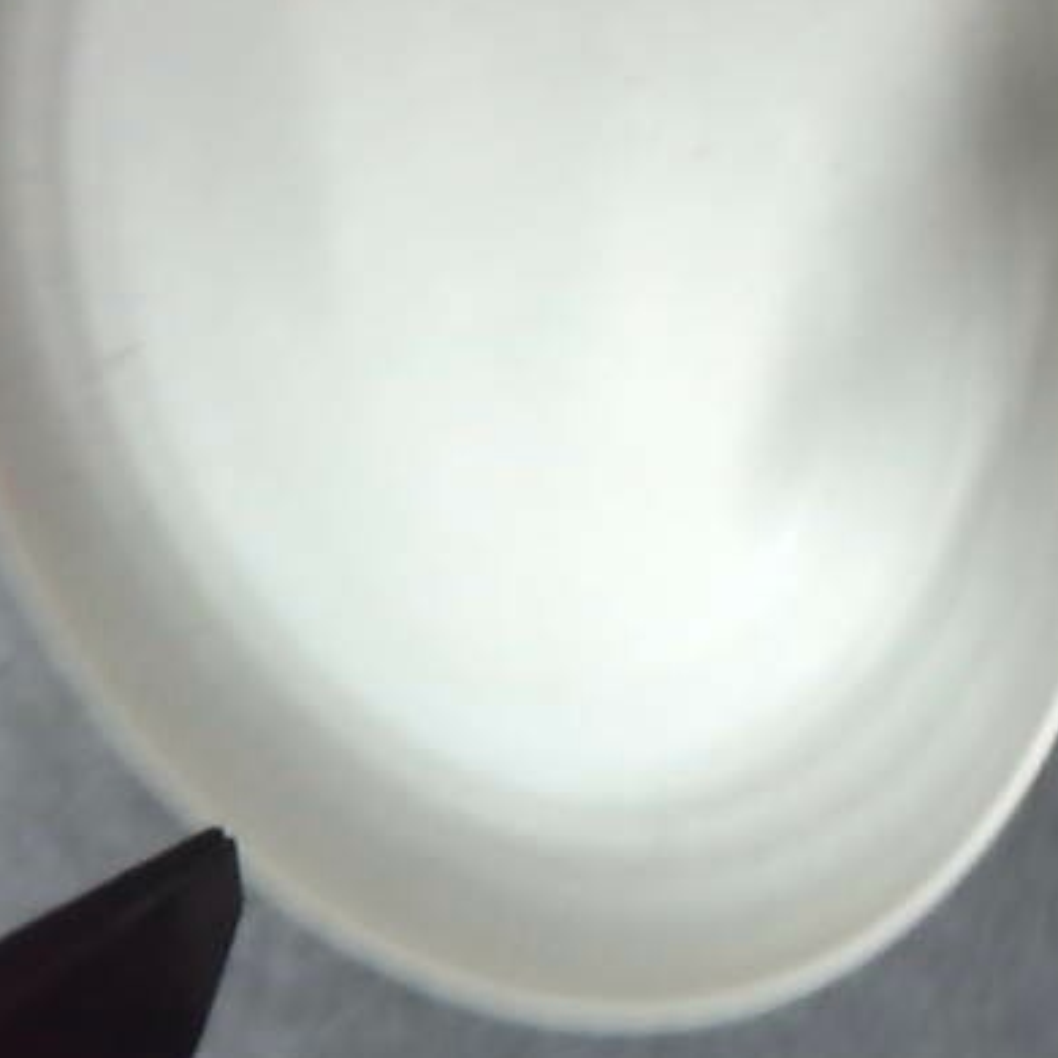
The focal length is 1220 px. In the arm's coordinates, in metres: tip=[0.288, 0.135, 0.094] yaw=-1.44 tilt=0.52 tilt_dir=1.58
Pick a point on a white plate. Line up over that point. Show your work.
White plate: pixel (562, 413)
Going straight down, the gripper lands at: (912, 665)
Error right in the image ≈ -0.057 m
Error up in the image ≈ 0.031 m
Image right, in the arm's axes = (cos(yaw), sin(yaw)) = (cos(-1.44), sin(-1.44)) = (0.130, -0.991)
Image up, in the arm's axes = (-sin(yaw), cos(yaw)) = (0.991, 0.130)
Move = error right · image right + error up · image up = -0.057 · (0.130, -0.991) + 0.031 · (0.991, 0.130) = (0.023, 0.061) m
New position = tip + move = (0.288, 0.135) + (0.023, 0.061) = (0.311, 0.196) m
Distance to move = √(0.023² + 0.061²) = 0.065 m
Lined up already (within 0.02 m)? 0.065 ≥ 0.02, so no
